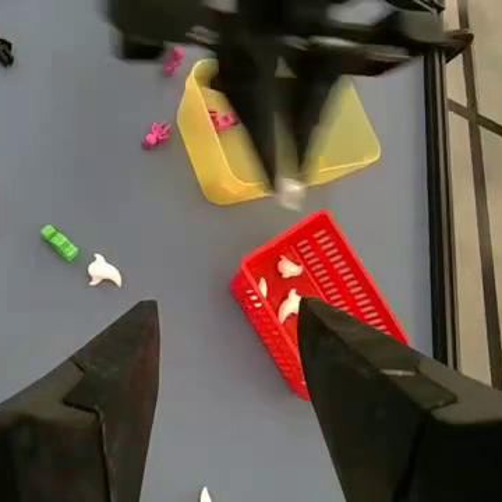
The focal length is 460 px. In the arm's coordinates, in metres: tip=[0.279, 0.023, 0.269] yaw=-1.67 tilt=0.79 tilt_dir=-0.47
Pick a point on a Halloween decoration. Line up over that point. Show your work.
Halloween decoration: pixel (105, 272)
Where the gripper would land: (77, 395)
Error right in the image: about 0.013 m
Error up in the image: about 0.097 m
Image right, in the arm's axes = (cos(yaw), sin(yaw)) = (cos(-1.67), sin(-1.67)) = (-0.099, -0.995)
Image up, in the arm's axes = (-sin(yaw), cos(yaw)) = (0.995, -0.099)
Move = error right * image right + error up * image up = 0.013 * (-0.099, -0.995) + 0.097 * (0.995, -0.099) = (0.095, -0.023) m
New position = tip + move = (0.279, 0.023) + (0.095, -0.023) = (0.374, 0.000) m
Distance to move = sqrt(0.095^2 + (-0.023)^2) = 0.098 m
Already lined up (within 0.02 m)? 0.098 >= 0.02, so no
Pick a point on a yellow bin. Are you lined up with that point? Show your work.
Yellow bin: pixel (207, 154)
Where the gripper would land: (77, 395)
Error right in the image: about 0.093 m
Error up in the image: about 0.208 m
Image right, in the arm's axes = (cos(yaw), sin(yaw)) = (cos(-1.67), sin(-1.67)) = (-0.099, -0.995)
Image up, in the arm's axes = (-sin(yaw), cos(yaw)) = (0.995, -0.099)
Move = error right * image right + error up * image up = 0.093 * (-0.099, -0.995) + 0.208 * (0.995, -0.099) = (0.198, -0.113) m
New position = tip + move = (0.279, 0.023) + (0.198, -0.113) = (0.477, -0.090) m
Distance to move = sqrt(0.198^2 + (-0.113)^2) = 0.228 m
Lined up (within 0.02 m)? 0.228 >= 0.02, so no
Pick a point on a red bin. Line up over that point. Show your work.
Red bin: pixel (340, 285)
Where the gripper would land: (77, 395)
Error right in the image: about 0.237 m
Error up in the image: about 0.104 m
Image right, in the arm's axes = (cos(yaw), sin(yaw)) = (cos(-1.67), sin(-1.67)) = (-0.099, -0.995)
Image up, in the arm's axes = (-sin(yaw), cos(yaw)) = (0.995, -0.099)
Move = error right * image right + error up * image up = 0.237 * (-0.099, -0.995) + 0.104 * (0.995, -0.099) = (0.080, -0.246) m
New position = tip + move = (0.279, 0.023) + (0.080, -0.246) = (0.359, -0.223) m
Distance to move = sqrt(0.080^2 + (-0.246)^2) = 0.259 m
Already lined up (within 0.02 m)? 0.259 >= 0.02, so no
